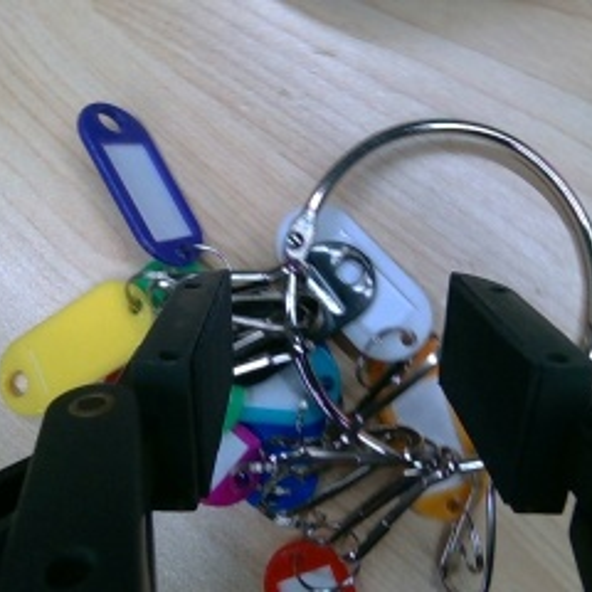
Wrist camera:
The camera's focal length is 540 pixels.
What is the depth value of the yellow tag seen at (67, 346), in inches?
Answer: 5.4 in
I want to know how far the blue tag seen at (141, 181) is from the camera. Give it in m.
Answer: 0.136 m
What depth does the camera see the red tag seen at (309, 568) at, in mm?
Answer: 135 mm
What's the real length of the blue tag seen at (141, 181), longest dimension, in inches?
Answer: 1.9 in
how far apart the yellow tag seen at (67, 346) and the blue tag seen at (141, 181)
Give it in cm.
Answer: 4.6 cm
